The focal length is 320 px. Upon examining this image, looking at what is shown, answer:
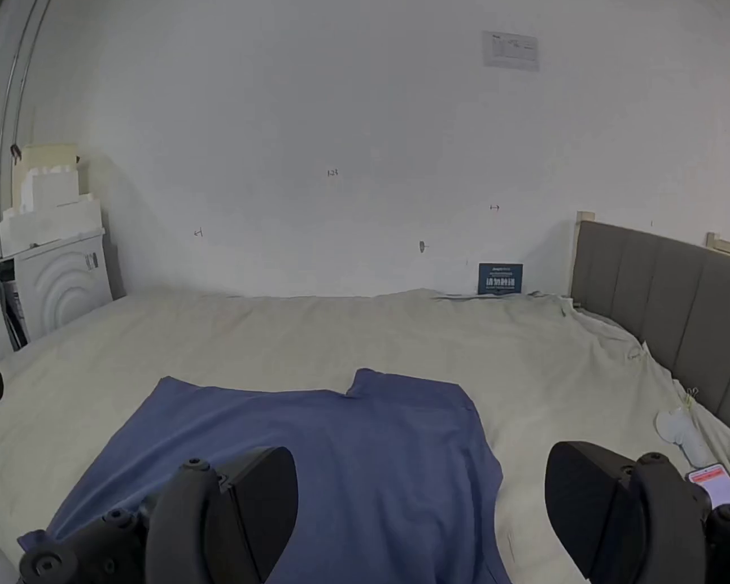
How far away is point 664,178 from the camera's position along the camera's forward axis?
0.908 meters

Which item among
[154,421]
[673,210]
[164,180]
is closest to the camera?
[154,421]

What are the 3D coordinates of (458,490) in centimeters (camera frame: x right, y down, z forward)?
(11.2, 26.1, 35.5)

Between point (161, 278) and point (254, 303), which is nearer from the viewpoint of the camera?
point (254, 303)

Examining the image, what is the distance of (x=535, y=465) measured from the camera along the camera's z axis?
1.213 feet

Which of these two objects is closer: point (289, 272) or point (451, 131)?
point (451, 131)

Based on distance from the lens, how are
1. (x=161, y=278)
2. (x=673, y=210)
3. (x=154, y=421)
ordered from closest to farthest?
(x=154, y=421), (x=673, y=210), (x=161, y=278)

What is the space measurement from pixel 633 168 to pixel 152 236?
7.283 feet

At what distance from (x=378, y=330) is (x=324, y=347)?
162mm

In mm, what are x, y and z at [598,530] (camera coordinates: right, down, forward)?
(60, 67, 55)

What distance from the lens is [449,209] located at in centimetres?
114.2

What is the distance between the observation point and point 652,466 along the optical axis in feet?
0.165

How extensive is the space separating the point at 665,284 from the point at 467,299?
67.2cm

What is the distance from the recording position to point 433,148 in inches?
42.87

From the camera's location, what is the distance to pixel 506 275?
3.839 ft

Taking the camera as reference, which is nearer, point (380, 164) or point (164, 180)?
point (380, 164)

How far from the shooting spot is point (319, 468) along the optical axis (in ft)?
1.379

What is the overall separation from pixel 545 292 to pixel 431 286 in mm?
468

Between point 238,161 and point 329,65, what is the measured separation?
525 mm

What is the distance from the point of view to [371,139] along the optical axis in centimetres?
111.7

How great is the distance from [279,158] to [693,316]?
139.0 centimetres

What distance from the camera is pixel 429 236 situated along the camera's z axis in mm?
1183

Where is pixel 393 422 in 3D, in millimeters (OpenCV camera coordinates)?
(41, 213, 498)
